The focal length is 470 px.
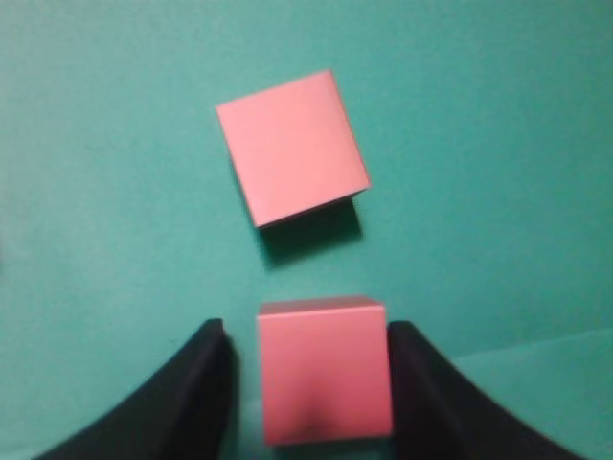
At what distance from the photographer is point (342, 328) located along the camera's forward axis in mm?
107

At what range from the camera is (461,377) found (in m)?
0.096

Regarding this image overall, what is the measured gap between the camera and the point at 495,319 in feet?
0.458

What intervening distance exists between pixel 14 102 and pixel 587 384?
0.185 meters

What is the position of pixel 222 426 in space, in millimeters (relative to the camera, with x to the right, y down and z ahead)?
(-23, 58, 128)

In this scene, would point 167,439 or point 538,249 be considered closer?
point 167,439

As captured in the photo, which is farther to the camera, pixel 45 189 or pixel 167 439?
pixel 45 189

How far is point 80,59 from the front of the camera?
13.5 cm

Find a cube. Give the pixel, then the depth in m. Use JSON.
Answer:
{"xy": [325, 368], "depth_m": 0.106}

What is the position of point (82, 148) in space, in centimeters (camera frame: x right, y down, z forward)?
(-6.4, -1.8, 13.4)

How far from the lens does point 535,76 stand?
0.476ft

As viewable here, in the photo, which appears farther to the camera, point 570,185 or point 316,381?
point 570,185

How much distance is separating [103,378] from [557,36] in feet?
0.548

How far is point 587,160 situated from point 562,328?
0.051 metres

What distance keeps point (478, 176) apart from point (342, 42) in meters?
0.057

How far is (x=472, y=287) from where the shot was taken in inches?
5.49

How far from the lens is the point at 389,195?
0.458 feet

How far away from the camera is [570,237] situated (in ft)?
0.468
